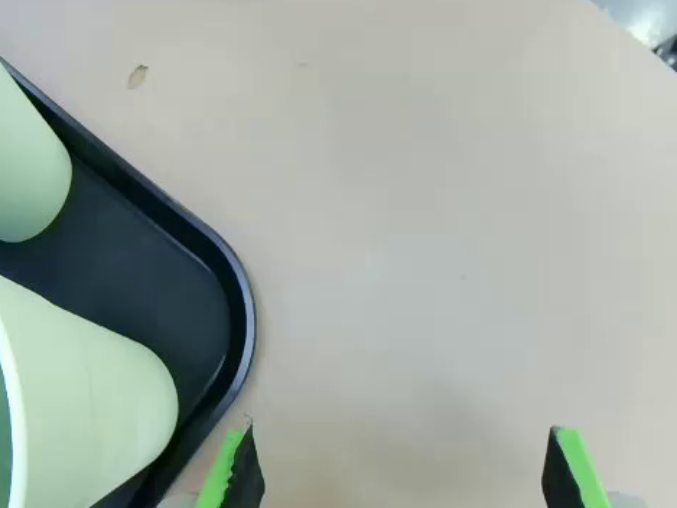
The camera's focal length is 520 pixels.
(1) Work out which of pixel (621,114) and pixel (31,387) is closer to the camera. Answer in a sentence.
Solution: When pixel (621,114) and pixel (31,387) are compared by distance to the camera, the closer is pixel (31,387).
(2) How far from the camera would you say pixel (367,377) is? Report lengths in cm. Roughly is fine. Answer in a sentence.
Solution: Judging by eye, pixel (367,377) is 25 cm from the camera.
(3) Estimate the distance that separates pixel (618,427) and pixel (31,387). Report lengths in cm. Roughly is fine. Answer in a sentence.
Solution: As the crow flies, pixel (618,427) to pixel (31,387) is 27 cm.
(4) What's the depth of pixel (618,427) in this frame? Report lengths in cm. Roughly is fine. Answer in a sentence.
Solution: Relative to the camera, pixel (618,427) sits at a depth of 24 cm.
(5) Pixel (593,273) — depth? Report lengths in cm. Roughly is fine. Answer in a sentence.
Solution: The z-distance from the camera to pixel (593,273) is 26 cm.
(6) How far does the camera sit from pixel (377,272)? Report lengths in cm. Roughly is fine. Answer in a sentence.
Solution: In camera coordinates, pixel (377,272) has a depth of 26 cm.
